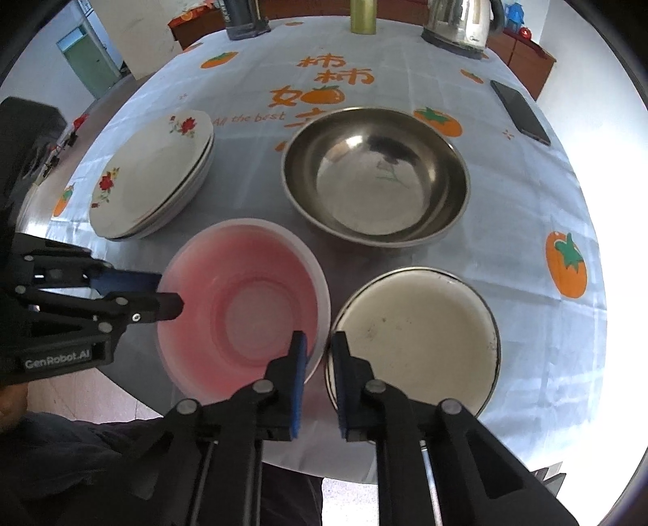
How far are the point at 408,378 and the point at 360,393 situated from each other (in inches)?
2.95

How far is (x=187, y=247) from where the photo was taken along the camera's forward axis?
14.2cm

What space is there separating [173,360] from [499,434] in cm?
25.6

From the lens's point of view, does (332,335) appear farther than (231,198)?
No

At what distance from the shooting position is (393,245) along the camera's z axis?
0.128m

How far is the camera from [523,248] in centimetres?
17.7

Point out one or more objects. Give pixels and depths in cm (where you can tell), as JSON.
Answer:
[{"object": "pale blue cloth", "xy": [405, 73], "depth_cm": 27.2}, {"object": "pink plastic bowl", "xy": [242, 304], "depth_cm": 18.2}, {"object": "yellow-green canister", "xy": [363, 15]}, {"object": "dark container", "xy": [242, 15]}, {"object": "cream enamel dish", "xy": [417, 336]}, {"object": "steel kettle", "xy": [457, 20]}]

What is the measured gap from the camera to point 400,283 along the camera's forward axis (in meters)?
0.137

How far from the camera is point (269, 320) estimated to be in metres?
0.178

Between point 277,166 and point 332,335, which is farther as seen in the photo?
point 277,166

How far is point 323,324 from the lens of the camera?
0.123 metres

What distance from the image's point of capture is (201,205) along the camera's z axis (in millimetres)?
221

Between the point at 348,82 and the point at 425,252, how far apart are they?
26.9 centimetres

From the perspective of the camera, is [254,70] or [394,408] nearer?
[394,408]

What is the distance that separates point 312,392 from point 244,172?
21.0cm

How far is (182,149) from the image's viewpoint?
0.749 ft

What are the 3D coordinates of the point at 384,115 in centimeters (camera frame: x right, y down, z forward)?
(5.4, -13.0, 16.3)

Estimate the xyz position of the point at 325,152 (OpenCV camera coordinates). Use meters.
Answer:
(0.007, -0.098, 0.179)
